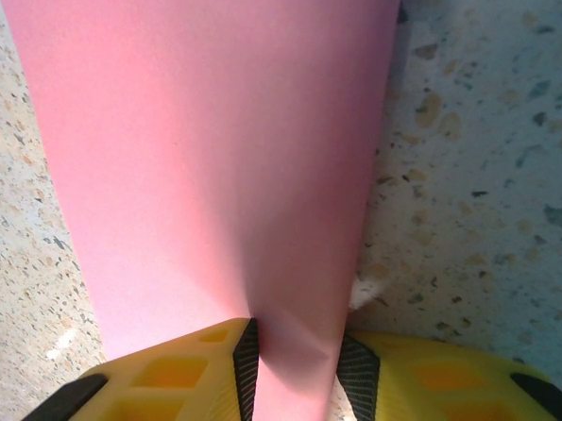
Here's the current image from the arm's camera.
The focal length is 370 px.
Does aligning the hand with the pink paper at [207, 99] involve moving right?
Nope.
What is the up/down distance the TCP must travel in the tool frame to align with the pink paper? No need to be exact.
58 mm up.
